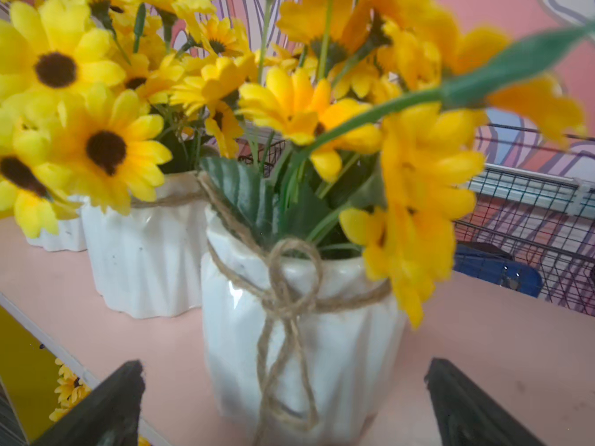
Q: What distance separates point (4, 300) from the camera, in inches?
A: Its depth is about 7.1 inches.
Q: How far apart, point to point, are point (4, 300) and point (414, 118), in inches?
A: Around 9.7 inches, point to point.
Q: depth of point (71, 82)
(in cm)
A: Estimated at 9.3 centimeters.
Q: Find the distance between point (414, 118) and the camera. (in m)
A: Roughly 0.067 meters.
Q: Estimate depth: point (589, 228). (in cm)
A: Roughly 33.1 centimeters.
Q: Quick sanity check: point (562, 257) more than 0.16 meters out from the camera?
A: yes
